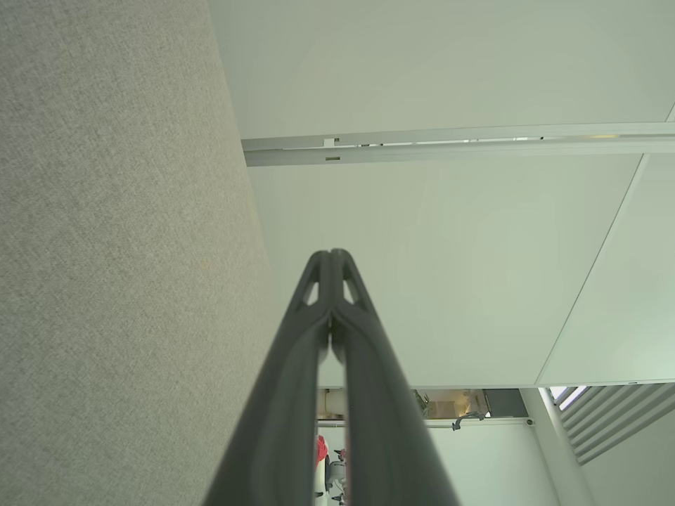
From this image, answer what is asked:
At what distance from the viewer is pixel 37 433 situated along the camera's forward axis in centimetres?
16.2

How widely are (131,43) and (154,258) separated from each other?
0.148 metres

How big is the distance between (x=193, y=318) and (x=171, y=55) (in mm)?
224

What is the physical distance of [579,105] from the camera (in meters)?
0.719

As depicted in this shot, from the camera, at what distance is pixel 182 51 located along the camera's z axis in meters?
0.284

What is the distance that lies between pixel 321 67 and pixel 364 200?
333 millimetres

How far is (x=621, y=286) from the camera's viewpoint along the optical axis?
3.342 feet

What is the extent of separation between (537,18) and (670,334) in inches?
44.87

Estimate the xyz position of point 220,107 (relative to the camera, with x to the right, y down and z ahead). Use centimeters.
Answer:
(-13.4, -16.9, 38.2)

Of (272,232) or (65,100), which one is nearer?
(65,100)

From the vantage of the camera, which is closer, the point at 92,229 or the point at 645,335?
the point at 92,229

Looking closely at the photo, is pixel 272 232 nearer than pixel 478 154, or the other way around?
pixel 478 154

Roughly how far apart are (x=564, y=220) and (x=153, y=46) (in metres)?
0.973

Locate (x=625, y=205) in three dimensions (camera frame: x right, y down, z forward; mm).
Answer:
(697, -115, 847)

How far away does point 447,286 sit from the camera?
3.486 feet

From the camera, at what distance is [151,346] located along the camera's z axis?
9.60 inches

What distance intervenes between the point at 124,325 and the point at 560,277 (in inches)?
44.25

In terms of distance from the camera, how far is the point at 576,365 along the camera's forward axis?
127.3cm

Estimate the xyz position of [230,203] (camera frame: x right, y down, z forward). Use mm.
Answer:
(-126, -60, 400)

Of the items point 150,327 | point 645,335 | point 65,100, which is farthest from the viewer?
point 645,335

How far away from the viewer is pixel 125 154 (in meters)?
0.210

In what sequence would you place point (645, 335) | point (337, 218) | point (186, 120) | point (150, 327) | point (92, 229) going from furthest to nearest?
point (645, 335)
point (337, 218)
point (186, 120)
point (150, 327)
point (92, 229)

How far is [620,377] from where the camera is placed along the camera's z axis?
130.5cm
